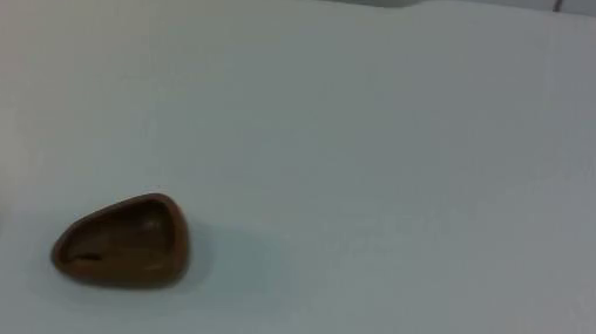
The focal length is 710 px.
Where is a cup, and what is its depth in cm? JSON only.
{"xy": [122, 243], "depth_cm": 50.6}
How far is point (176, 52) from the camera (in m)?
0.670
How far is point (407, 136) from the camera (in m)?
0.583
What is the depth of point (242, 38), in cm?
68.2
